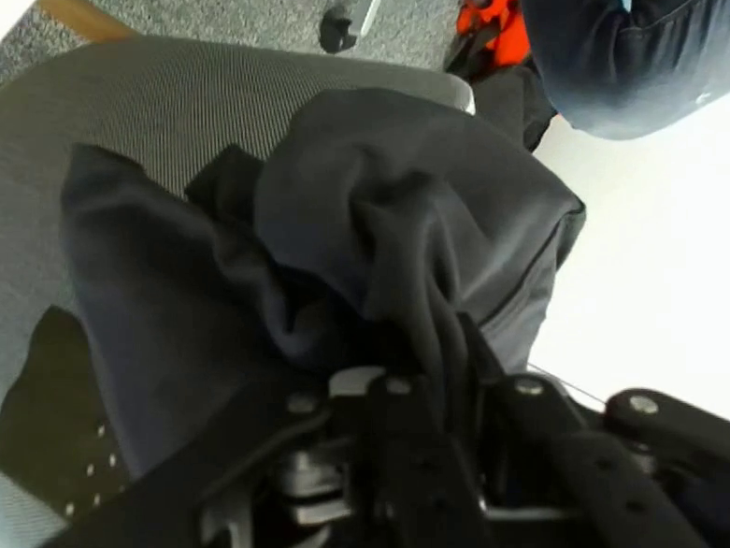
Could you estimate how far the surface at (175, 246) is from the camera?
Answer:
About 0.169 m.
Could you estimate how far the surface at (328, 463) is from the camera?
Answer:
About 0.120 m.
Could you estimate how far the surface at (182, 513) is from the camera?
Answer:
About 0.091 m.
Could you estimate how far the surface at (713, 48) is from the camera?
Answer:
About 0.791 m.
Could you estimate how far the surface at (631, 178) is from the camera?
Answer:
About 1.592 m.
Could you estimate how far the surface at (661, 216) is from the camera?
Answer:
About 1.542 m.
